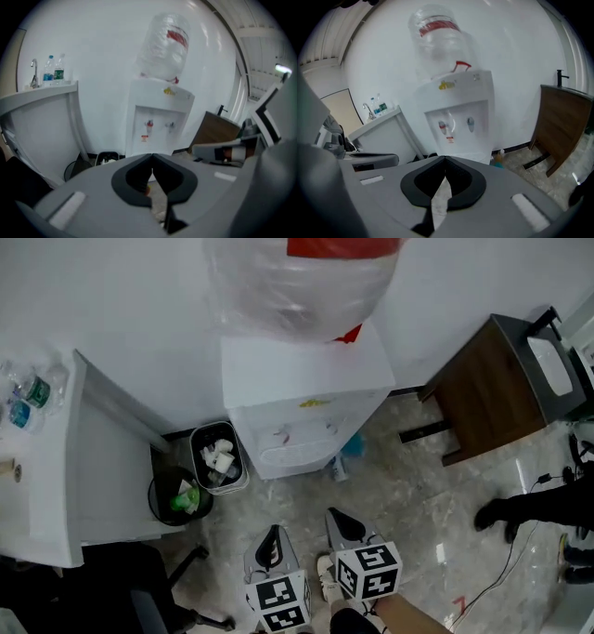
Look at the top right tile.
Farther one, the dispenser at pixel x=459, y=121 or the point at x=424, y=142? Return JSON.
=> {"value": "point at x=424, y=142"}
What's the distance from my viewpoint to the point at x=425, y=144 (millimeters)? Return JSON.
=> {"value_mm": 740}
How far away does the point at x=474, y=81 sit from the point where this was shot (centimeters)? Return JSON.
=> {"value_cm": 18.5}
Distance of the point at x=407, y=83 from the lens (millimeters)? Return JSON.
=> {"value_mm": 469}
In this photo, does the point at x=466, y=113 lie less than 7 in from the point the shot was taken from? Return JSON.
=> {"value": false}
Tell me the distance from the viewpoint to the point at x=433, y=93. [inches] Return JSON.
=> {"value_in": 9.0}
